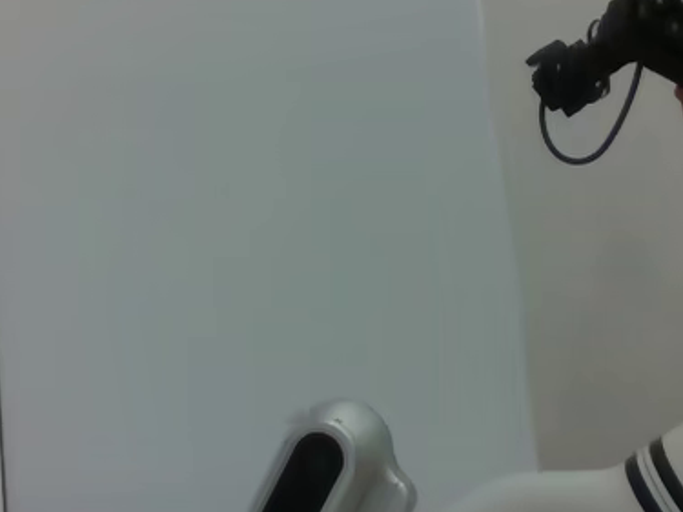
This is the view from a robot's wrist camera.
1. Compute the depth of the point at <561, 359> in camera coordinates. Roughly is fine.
Along the camera's viewing axis, the point at <561, 359> is 1554 millimetres out.
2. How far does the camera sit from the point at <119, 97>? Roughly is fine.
The range from the camera to the point at <119, 97> is 810 millimetres.
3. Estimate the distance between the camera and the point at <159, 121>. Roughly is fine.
Relative to the camera, the point at <159, 121> sits at a depth of 809 millimetres.
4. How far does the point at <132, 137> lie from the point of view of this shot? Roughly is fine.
The image puts the point at <132, 137> at a depth of 811 millimetres.
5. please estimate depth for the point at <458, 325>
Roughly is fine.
The distance between the lens and the point at <458, 325> is 798 millimetres.
